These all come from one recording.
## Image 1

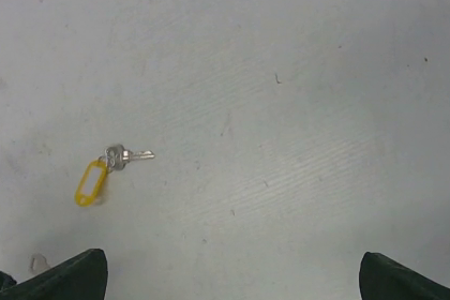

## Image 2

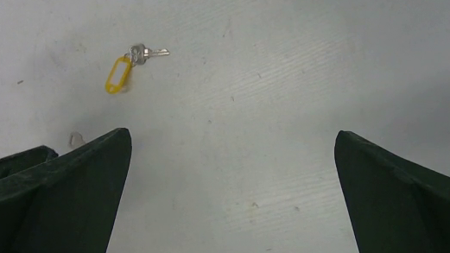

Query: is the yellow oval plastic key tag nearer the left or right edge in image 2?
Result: left
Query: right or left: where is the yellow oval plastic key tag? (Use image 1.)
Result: left
